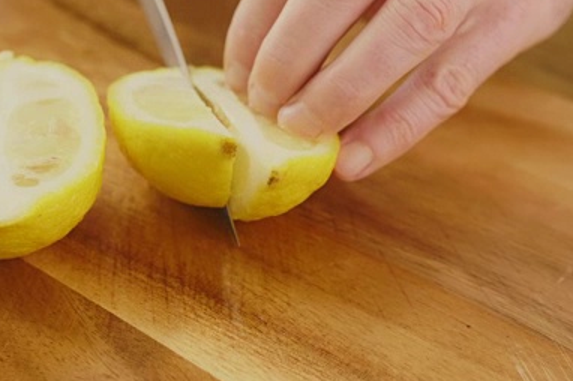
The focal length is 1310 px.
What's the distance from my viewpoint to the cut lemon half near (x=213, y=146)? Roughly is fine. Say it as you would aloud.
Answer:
Three hundred twenty-five millimetres
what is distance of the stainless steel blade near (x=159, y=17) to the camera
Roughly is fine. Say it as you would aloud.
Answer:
Three hundred ninety-two millimetres
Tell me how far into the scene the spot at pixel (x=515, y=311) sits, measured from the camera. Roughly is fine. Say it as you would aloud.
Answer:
Three hundred thirty-five millimetres
